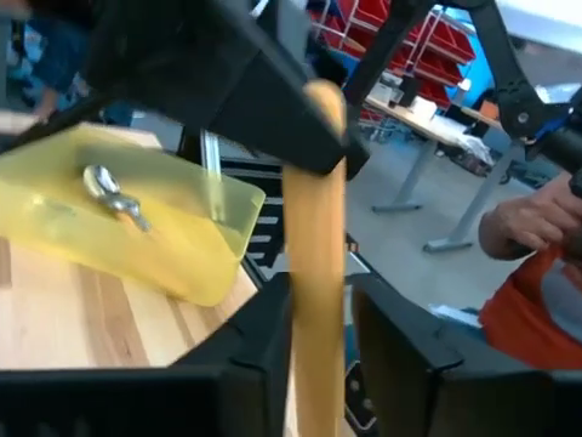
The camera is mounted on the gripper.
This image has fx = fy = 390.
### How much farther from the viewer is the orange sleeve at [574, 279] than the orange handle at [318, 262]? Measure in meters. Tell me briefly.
Looks like 0.50m.

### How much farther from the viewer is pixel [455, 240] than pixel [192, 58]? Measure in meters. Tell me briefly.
Looks like 3.00m.

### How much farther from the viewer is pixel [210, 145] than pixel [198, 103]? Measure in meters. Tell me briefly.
Looks like 0.46m.

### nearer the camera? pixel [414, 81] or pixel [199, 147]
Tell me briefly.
It's pixel [199, 147].

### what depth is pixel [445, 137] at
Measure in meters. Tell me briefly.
It's 3.01m away.

